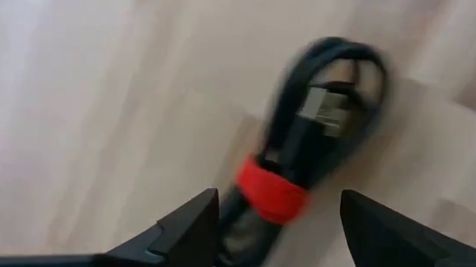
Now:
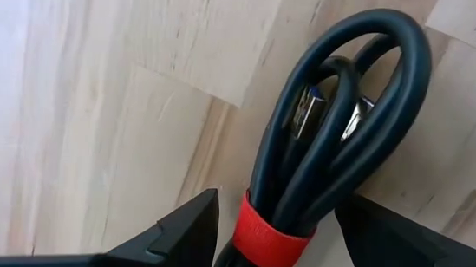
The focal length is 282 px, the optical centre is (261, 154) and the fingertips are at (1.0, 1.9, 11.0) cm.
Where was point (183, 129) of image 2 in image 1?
[220, 136]
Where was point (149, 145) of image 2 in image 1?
[191, 147]
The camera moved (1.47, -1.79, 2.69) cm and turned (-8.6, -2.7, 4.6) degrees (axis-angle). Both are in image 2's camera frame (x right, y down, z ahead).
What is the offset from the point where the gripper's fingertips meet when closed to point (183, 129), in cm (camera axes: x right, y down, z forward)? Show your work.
In image 1: (220, 136)
Lens distortion: small
With the camera's turn undone = (220, 136) rotated by (8.6, 2.7, -4.6) degrees = (230, 96)
Parallax in x = 230 - 183 = 47 px
Pixels from centre = 230 - 261 = -31 px
Depth = (focal length * move right - pixels from centre * move ahead) / parallax = (282 * 1.47 - (-31) * 2.69) / 47 = (414.54 - (-83.39)) / 47 = 497.93 / 47 = 10.6 cm
Right of the camera = (x - centre x) * depth / focal length = (183 - 261) * 10.6 / 282 = -2.9 cm
Down from the camera = (y - centre y) * depth / focal length = (129 - 154) * 10.6 / 282 = -0.9 cm
Offset = (right, down, depth) - fingertips = (-2.9, -0.9, 10.6) - (1.0, 1.9, 11.0) = (-3.9, -2.8, -0.4) cm
If I closed now, would that point be between the fingertips? no
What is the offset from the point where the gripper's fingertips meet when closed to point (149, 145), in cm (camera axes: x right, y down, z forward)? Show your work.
In image 1: (191, 147)
Lens distortion: small
With the camera's turn undone = (191, 147) rotated by (8.6, 2.7, -4.6) degrees = (202, 110)
Parallax in x = 202 - 149 = 53 px
Pixels from centre = 202 - 261 = -59 px
Depth = (focal length * move right - pixels from centre * move ahead) / parallax = (282 * 1.47 - (-59) * 2.69) / 53 = (414.54 - (-158.71)) / 53 = 573.25 / 53 = 10.8 cm
Right of the camera = (x - centre x) * depth / focal length = (149 - 261) * 10.8 / 282 = -4.3 cm
Down from the camera = (y - centre y) * depth / focal length = (145 - 154) * 10.8 / 282 = -0.3 cm
Offset = (right, down, depth) - fingertips = (-4.3, -0.3, 10.8) - (1.0, 1.9, 11.0) = (-5.3, -2.2, -0.2) cm
If I closed now, would that point be between the fingertips? no
